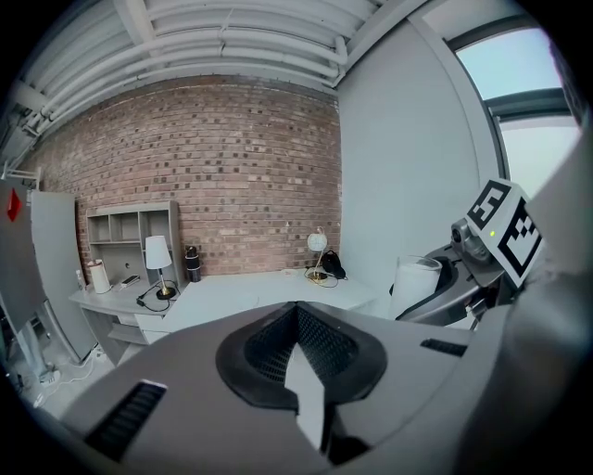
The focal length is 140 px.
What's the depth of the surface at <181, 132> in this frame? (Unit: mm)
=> roughly 745 mm
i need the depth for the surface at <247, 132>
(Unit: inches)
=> roughly 36.2 in
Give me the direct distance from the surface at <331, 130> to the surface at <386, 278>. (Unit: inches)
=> roughly 53.7 in
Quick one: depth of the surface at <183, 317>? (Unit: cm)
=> roughly 49.5 cm
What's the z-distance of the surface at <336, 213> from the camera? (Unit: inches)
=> roughly 50.2 in
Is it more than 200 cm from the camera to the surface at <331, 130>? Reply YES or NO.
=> NO
